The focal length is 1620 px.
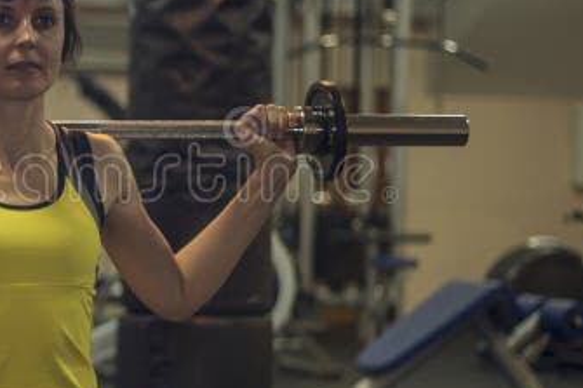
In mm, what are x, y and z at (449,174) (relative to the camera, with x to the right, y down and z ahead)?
(916, -113, 9539)

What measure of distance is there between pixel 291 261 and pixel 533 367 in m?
1.23

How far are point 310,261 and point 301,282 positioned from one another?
12 centimetres

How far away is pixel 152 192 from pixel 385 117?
4.58 ft

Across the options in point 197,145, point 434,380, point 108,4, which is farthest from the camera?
point 108,4

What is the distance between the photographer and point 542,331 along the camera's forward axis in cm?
620

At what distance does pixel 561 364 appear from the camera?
7.32 meters

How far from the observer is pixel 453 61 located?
30.9 feet

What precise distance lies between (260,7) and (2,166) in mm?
1603

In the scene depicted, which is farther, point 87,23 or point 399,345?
point 87,23

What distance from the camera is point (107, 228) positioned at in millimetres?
1882

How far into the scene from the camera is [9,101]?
71.7 inches

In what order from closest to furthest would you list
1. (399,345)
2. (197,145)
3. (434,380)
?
(197,145) < (399,345) < (434,380)

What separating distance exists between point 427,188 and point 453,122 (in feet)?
24.9

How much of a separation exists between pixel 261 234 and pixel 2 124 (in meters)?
1.60

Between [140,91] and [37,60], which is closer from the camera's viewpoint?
[37,60]

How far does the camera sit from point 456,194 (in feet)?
31.4

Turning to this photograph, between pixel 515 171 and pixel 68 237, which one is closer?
pixel 68 237

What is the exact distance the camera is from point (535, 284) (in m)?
7.96

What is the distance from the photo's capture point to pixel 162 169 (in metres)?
3.27

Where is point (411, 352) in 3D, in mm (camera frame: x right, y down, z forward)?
(402, 534, 5533)

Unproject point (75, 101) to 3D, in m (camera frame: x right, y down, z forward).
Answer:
(-1.19, -0.51, 8.88)

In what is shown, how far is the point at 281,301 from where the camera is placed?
6905mm
